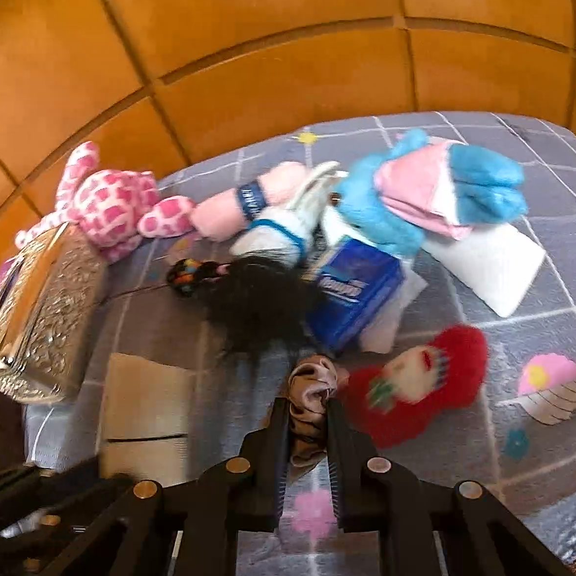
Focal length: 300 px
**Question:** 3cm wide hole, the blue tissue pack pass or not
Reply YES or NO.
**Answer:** NO

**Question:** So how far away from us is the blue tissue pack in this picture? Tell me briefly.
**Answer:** The blue tissue pack is at a depth of 18.2cm.

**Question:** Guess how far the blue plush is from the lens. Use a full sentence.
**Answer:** The camera sees the blue plush at a depth of 16.4cm.

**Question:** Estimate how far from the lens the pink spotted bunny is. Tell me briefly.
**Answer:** The camera depth at the pink spotted bunny is 25.0cm.

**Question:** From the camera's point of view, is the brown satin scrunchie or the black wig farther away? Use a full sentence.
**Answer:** Of the black wig and the brown satin scrunchie, the one with the larger depth is the black wig.

